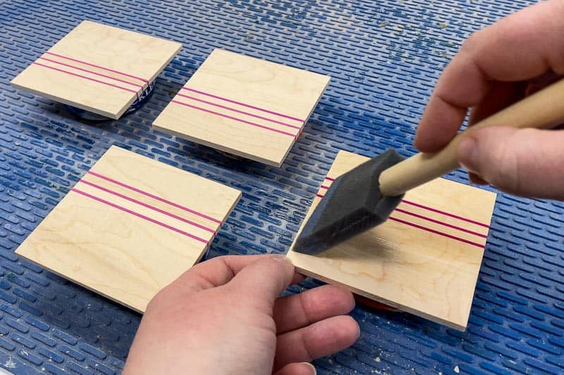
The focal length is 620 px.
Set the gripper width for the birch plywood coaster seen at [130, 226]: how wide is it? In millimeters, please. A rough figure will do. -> 89
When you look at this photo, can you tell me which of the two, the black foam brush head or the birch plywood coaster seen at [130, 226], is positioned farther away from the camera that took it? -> birch plywood coaster
